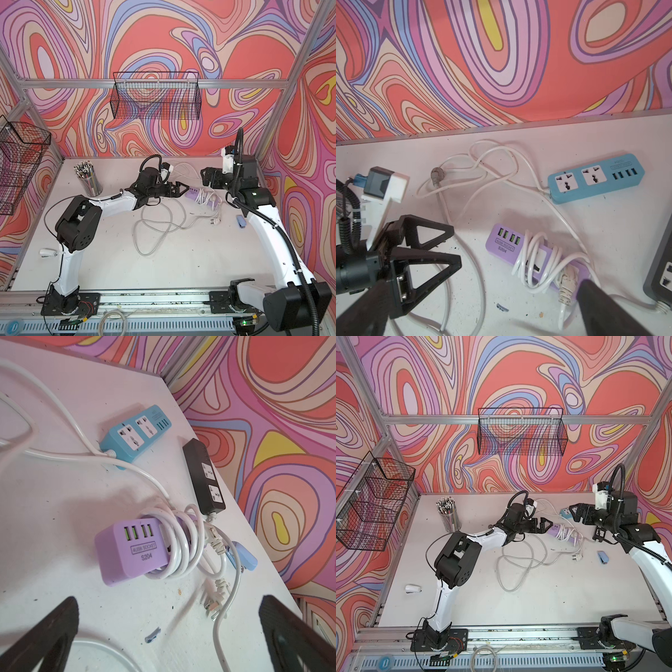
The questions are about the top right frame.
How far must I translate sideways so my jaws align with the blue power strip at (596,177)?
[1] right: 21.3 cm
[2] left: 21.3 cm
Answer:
[1]
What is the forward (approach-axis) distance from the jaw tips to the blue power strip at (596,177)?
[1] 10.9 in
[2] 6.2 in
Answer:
[1]
